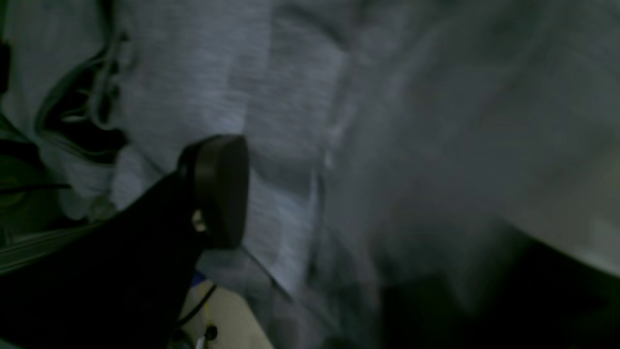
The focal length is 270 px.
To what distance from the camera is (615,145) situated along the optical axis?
0.062 m

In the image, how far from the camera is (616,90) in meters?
0.060

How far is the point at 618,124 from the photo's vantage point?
0.061 meters
